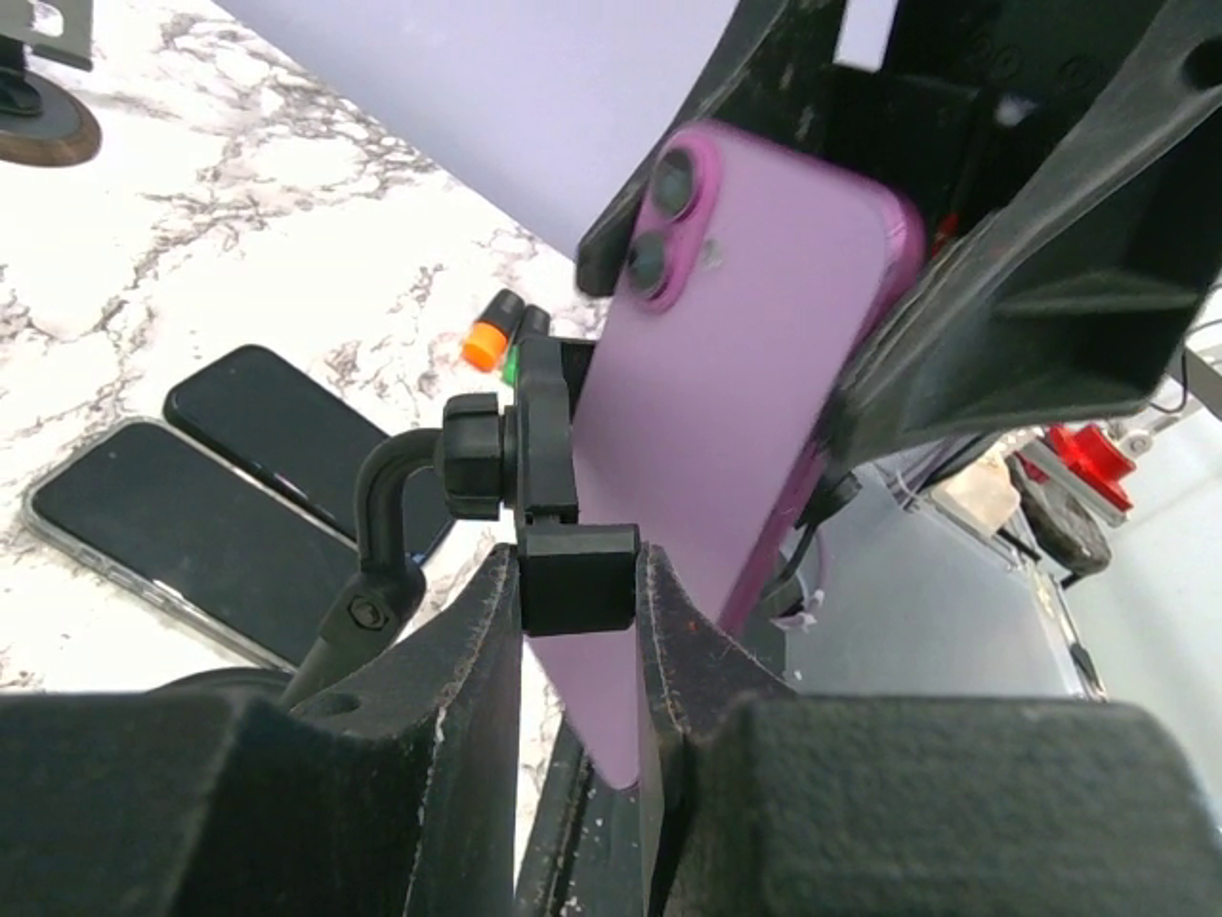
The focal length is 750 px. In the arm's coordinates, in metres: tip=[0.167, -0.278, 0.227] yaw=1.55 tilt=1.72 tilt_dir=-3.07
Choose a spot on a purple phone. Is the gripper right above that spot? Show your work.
Purple phone: pixel (770, 256)
Where the gripper would land: (272, 905)
Offset right in the image ~ 0.001 m
Offset up in the image ~ 0.030 m
Image right, in the arm's axes = (cos(yaw), sin(yaw)) = (cos(1.55), sin(1.55)) = (0.021, 1.000)
Image up, in the arm's axes = (-sin(yaw), cos(yaw)) = (-1.000, 0.021)
Move = offset right * image right + offset up * image up = 0.001 * (0.021, 1.000) + 0.030 * (-1.000, 0.021) = (-0.030, 0.002) m
Goal = tip + move = (0.167, -0.278) + (-0.030, 0.002) = (0.137, -0.276) m
Distance to move = sqrt((-0.030)**2 + 0.002**2) = 0.030 m
Lined up (within 0.02 m)? 0.030 >= 0.02, so no
